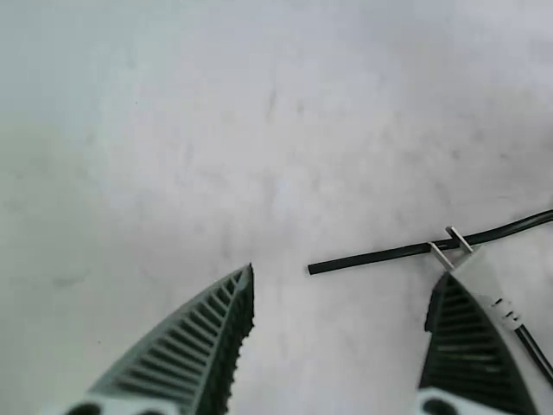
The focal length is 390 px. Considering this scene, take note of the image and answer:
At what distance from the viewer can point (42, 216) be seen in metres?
0.182

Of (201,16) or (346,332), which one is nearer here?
(346,332)

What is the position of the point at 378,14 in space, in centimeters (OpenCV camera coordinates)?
(5.4, -9.2, 19.3)

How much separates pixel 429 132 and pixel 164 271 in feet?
0.451

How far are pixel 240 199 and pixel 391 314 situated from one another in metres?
0.084

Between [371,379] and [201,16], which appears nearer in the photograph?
[371,379]

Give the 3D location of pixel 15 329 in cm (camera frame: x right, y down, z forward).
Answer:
(-11.1, 5.6, 17.4)

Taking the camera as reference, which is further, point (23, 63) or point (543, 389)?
point (23, 63)

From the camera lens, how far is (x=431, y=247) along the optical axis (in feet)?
0.578

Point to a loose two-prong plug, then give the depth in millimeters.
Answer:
(474, 267), 173 millimeters

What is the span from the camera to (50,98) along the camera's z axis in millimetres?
191

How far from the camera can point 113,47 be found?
194 millimetres

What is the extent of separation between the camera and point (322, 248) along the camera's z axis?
6.98 inches

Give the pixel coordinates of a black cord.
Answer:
(380, 252)

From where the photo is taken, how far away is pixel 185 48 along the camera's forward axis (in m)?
0.193

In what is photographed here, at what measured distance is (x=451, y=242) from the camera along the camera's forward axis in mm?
176

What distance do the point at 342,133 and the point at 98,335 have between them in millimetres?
142

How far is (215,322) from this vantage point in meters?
0.101
